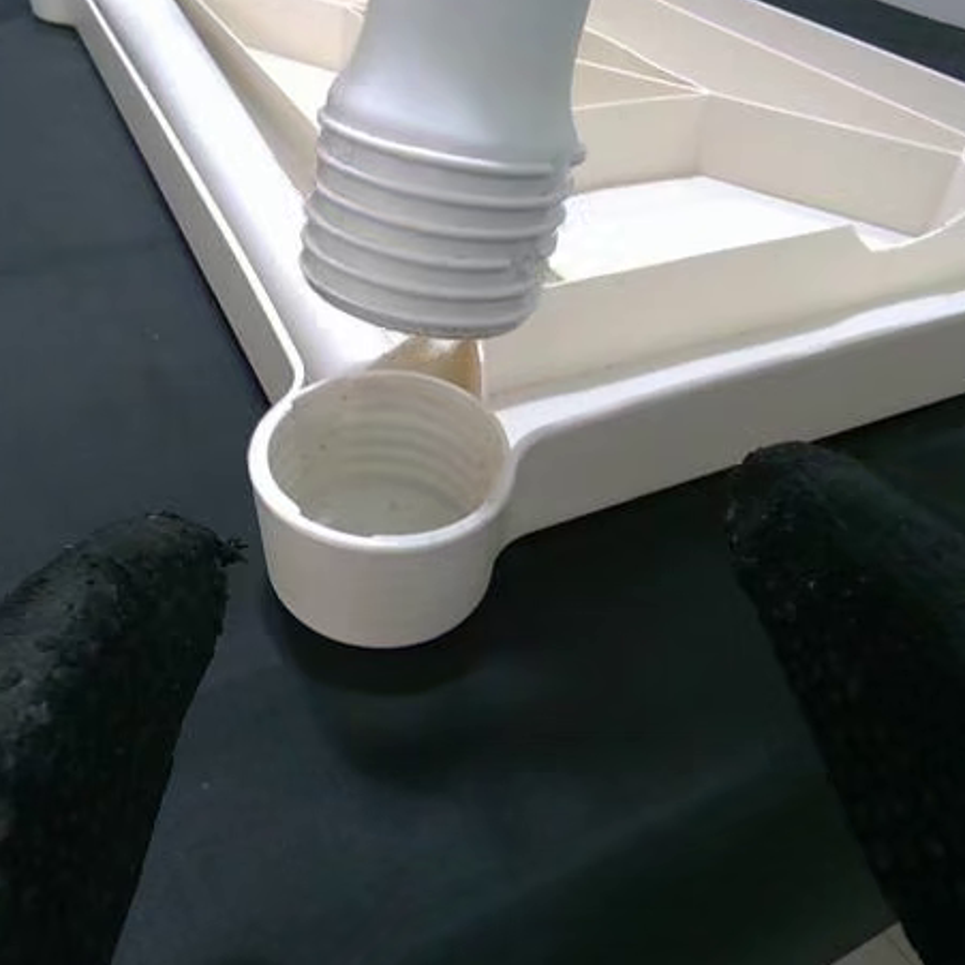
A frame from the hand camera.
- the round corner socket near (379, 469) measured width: 0.052 m.
